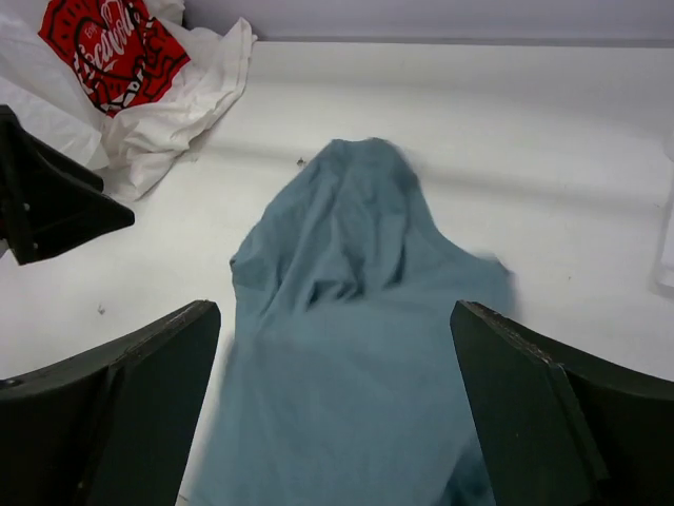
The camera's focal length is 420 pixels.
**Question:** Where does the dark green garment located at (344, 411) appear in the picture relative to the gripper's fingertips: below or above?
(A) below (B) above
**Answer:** A

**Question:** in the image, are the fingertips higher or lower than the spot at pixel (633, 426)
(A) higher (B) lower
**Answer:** A

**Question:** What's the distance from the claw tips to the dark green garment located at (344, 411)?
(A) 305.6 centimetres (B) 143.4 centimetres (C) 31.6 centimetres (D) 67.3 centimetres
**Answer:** C

